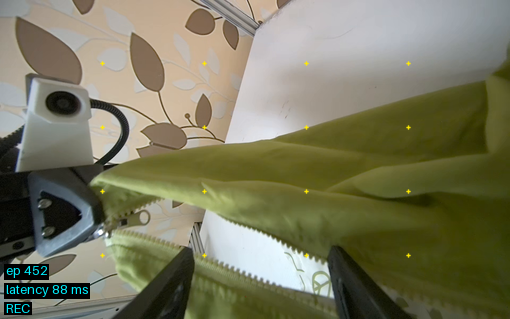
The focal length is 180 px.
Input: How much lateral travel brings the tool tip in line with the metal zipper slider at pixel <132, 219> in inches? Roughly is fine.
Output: 4 left
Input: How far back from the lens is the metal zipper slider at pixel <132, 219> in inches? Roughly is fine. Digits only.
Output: 6
